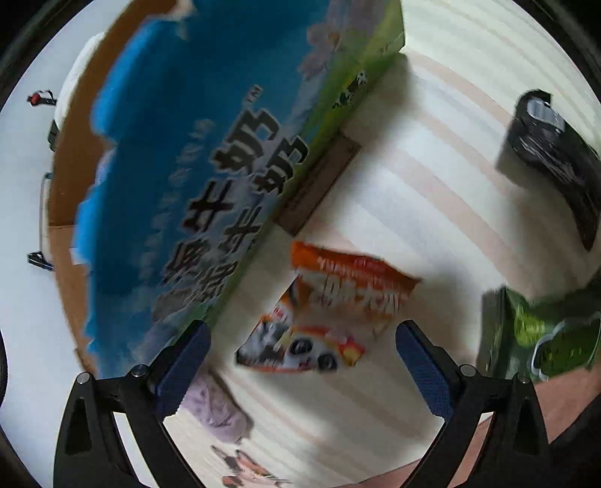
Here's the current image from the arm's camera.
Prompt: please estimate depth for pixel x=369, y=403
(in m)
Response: 0.136

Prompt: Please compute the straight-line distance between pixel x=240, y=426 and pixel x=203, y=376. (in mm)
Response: 75

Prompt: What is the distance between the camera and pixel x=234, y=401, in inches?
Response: 7.7

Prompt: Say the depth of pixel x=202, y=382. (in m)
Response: 0.199

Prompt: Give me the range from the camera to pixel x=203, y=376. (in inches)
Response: 7.8

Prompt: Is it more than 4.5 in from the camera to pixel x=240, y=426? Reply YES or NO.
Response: YES

